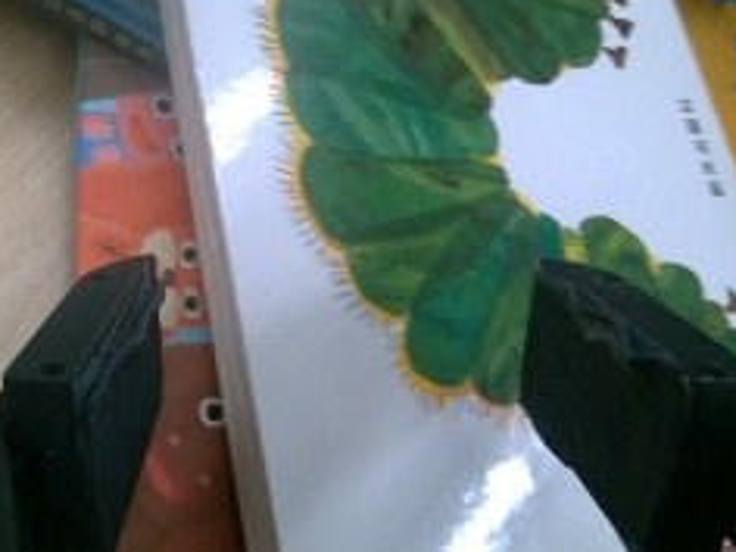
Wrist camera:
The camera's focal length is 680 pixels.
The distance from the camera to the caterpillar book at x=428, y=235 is 4.9 in.
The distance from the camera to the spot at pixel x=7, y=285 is 5.1 in.
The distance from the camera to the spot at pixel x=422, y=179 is 5.1 in.
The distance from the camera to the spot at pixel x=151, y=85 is 5.2 in.
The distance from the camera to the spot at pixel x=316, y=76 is 4.9 in.
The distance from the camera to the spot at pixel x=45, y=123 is 5.6 in.
